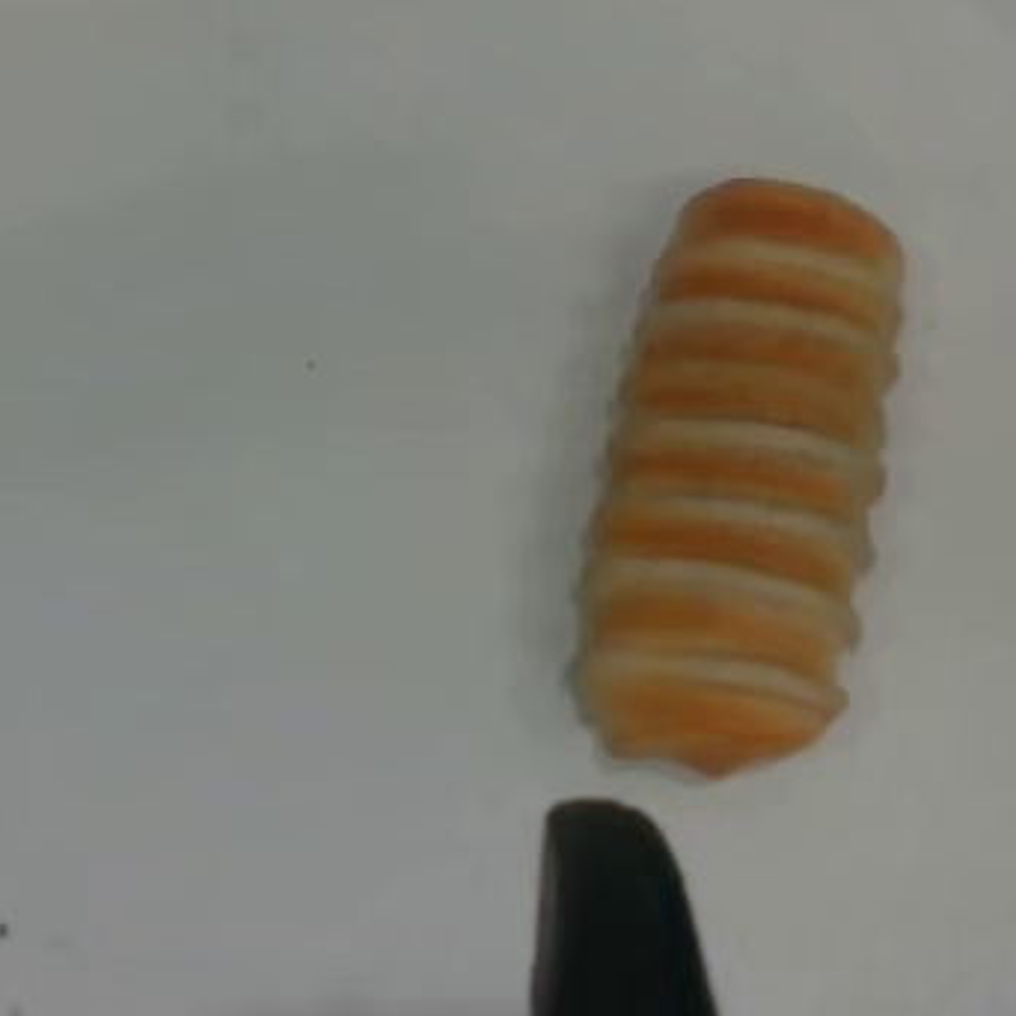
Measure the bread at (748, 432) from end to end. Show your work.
Physical size ≈ 14.7 cm
Opposite edges: (692, 771), (789, 185)
Size in the image = √((789 − 692)² + (771 − 185)²) = 594 px
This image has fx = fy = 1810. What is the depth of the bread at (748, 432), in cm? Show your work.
Depth = focal length × physical size / size in the image = 1810 × 14.7 / 594 = 44.8 cm
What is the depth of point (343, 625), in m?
0.465
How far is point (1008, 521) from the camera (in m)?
0.455
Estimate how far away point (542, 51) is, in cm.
51.3
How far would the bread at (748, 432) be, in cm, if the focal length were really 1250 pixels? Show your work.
Depth = focal length × physical size / size in the image = 1250 × 14.7 / 594 = 30.9 cm
